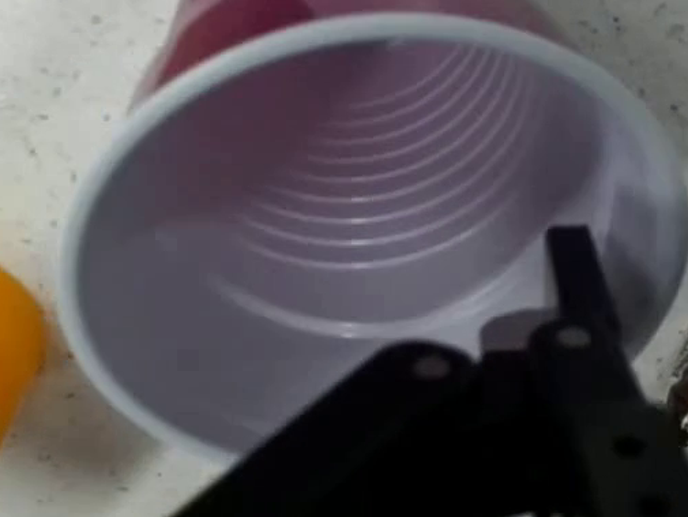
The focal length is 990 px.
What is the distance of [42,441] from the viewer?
36.0 cm

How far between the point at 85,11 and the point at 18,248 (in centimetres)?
8.4

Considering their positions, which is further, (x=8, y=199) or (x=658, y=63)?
(x=8, y=199)

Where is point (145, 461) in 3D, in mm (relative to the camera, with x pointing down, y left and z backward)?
(69, 67, -359)

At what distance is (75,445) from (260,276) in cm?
18.7

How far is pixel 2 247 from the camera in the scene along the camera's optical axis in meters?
0.315

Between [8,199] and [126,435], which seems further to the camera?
[126,435]

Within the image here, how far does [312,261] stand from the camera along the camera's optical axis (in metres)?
0.204

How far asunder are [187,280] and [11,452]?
21.0cm

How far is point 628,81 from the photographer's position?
24.9 centimetres

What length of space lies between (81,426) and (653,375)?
190 mm

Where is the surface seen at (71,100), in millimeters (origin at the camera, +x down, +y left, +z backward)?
(-44, 74, -281)

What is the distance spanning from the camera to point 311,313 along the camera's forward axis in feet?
0.655

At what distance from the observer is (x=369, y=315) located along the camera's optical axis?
20.2 centimetres

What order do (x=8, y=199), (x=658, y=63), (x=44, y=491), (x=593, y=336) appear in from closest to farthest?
(x=593, y=336) → (x=658, y=63) → (x=8, y=199) → (x=44, y=491)

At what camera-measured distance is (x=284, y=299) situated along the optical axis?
19.8 cm

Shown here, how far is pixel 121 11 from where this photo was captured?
263 millimetres

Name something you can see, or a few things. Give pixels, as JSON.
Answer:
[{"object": "purple cup", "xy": [372, 156]}]
